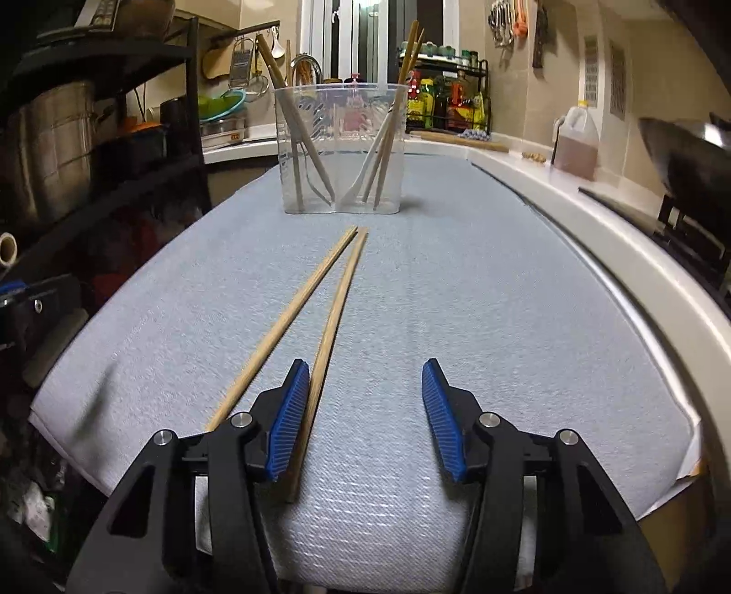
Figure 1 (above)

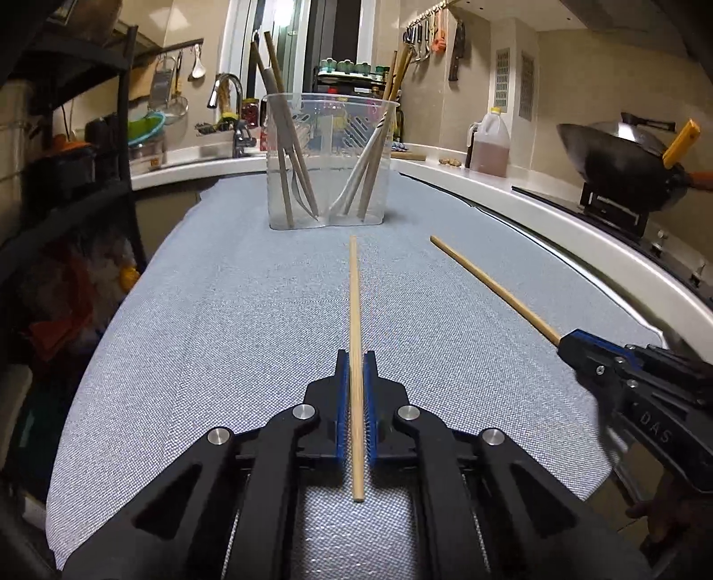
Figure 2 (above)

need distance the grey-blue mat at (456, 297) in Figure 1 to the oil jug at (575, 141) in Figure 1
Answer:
77.9 centimetres.
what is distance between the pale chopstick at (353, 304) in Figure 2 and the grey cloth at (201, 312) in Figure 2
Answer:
10.2 centimetres.
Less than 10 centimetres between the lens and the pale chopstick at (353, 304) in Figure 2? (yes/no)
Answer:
No.
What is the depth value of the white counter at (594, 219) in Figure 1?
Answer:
22.2 centimetres.
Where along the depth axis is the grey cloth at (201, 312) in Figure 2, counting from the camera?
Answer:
15.8 centimetres.
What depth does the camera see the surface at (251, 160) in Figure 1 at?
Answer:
72.1 centimetres.
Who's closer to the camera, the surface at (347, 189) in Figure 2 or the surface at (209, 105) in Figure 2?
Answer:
The surface at (347, 189) in Figure 2.
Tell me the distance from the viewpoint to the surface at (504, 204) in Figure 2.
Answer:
38.6 centimetres.
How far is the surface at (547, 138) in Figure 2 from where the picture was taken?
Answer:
73.1 centimetres.
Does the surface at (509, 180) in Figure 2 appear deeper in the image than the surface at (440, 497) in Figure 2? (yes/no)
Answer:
Yes.
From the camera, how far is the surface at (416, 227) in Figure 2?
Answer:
33.0 centimetres.
